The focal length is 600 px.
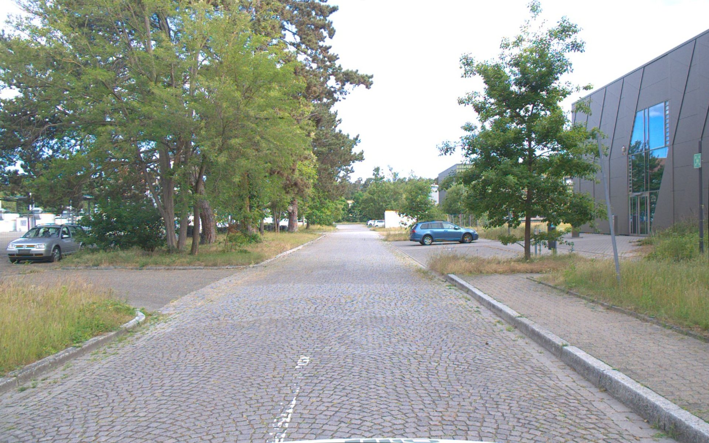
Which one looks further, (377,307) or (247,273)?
(247,273)

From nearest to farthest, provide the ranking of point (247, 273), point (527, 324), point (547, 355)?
1. point (547, 355)
2. point (527, 324)
3. point (247, 273)

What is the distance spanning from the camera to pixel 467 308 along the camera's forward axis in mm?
10779

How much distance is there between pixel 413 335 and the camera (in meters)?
8.13

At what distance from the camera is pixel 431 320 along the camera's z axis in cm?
948

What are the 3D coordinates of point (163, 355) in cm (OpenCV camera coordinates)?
(-239, 159, 725)

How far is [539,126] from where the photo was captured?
1675 centimetres

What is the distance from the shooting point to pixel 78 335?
322 inches

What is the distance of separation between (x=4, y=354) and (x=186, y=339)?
2212 millimetres

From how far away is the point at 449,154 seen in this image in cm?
1867

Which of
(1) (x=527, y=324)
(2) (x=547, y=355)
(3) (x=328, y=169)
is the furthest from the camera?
(3) (x=328, y=169)

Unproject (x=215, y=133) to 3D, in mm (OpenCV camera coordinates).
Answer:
(-4598, -2558, 18881)

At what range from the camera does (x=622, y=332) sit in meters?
7.65

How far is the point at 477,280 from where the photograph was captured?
14281 mm

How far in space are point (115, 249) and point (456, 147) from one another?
1415 cm

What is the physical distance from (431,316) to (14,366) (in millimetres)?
6012

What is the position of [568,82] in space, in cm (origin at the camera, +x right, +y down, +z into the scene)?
(636, -396, 1820)

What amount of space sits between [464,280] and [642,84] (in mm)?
27637

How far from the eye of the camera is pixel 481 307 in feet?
36.3

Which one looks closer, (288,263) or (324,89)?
(288,263)

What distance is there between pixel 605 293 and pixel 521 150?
25.7ft

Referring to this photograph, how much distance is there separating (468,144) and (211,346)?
40.6 feet

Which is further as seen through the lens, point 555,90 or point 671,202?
point 671,202
